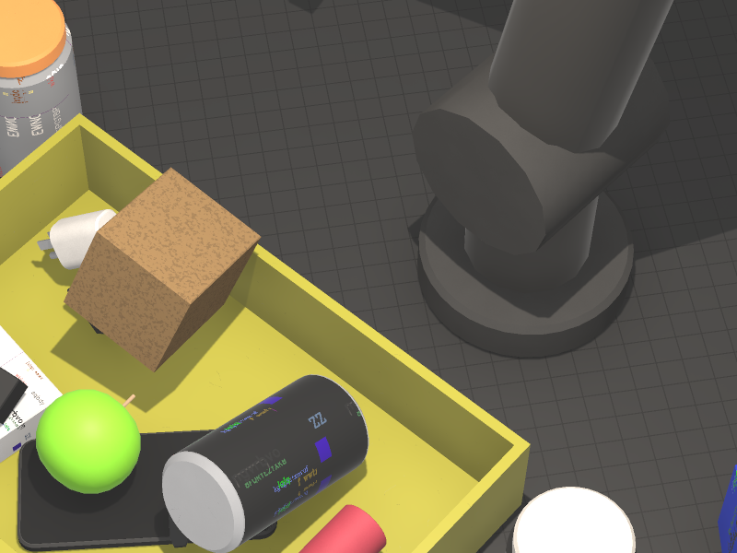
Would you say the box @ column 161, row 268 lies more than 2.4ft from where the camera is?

yep

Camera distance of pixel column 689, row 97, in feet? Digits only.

5.2

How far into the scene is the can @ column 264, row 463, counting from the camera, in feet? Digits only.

4.3

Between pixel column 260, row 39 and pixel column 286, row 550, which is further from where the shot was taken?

pixel column 260, row 39

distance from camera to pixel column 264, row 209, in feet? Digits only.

5.0

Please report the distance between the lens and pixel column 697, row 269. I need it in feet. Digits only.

5.0

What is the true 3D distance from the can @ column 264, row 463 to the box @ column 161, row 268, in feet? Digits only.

0.4

